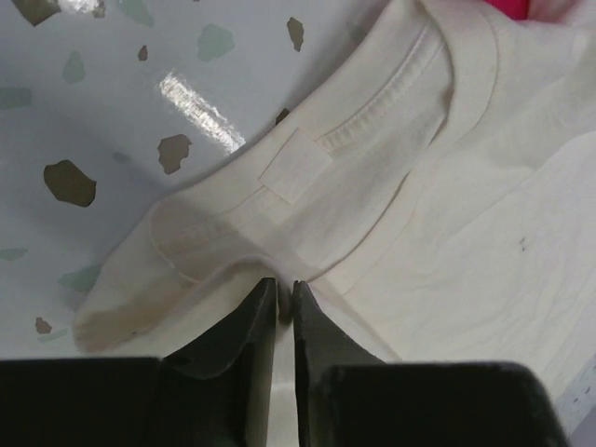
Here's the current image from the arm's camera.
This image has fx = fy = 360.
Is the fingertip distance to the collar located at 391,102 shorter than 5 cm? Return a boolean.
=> false
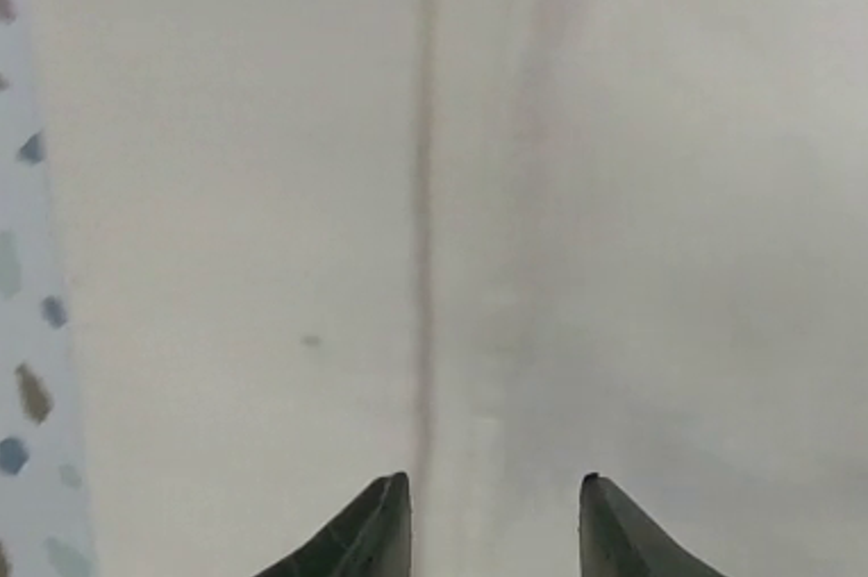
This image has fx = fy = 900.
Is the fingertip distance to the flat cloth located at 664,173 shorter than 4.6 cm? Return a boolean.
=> false
